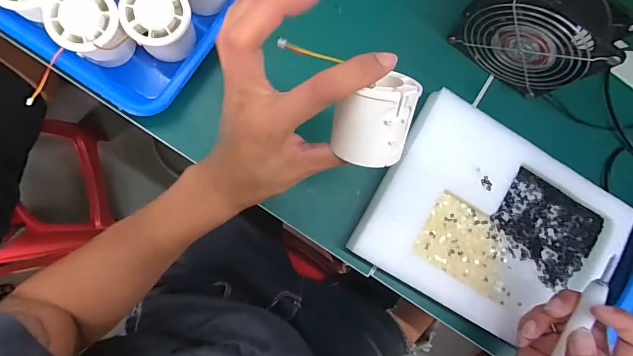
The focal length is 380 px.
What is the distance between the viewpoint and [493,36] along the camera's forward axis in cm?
36.5

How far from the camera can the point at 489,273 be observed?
393mm

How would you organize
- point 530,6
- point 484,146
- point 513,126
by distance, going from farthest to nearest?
point 513,126, point 484,146, point 530,6

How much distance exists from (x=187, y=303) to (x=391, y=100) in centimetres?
38.1

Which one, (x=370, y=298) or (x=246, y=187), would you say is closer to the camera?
(x=246, y=187)

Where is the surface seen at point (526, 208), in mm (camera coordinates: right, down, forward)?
(223, 33, 401)

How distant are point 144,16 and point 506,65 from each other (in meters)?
0.348

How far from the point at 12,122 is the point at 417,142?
0.595m

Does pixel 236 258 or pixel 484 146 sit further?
pixel 236 258

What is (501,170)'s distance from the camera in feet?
1.246

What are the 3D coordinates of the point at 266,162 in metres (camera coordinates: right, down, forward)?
(-0.033, -0.011, 0.260)

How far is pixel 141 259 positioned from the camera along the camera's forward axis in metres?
0.321

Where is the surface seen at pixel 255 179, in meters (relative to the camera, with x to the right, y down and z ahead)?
(-0.043, 0.001, 0.271)

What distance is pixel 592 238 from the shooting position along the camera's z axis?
16.21 inches

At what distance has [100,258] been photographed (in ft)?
1.098

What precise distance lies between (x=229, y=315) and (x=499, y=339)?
0.306 metres

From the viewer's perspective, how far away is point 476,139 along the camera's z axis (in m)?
0.377

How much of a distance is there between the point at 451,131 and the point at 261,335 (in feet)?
1.069

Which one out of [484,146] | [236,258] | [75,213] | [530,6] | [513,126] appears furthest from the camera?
[75,213]

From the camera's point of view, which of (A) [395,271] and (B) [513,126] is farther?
(B) [513,126]

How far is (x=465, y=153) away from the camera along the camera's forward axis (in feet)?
1.246

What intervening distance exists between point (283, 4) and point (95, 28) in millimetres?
198

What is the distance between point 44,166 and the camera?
106.9cm
